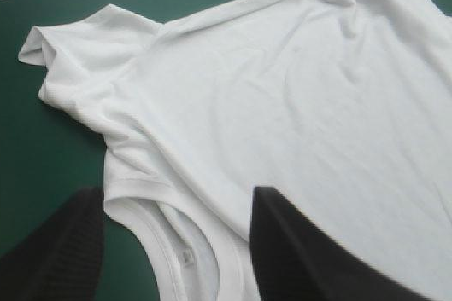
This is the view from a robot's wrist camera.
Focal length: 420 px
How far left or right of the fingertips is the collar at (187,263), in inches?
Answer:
Right 0.5 inches.
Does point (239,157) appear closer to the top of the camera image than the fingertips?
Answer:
Yes.
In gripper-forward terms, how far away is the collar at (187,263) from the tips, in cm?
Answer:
23.9 centimetres.
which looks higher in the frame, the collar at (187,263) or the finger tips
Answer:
The finger tips.
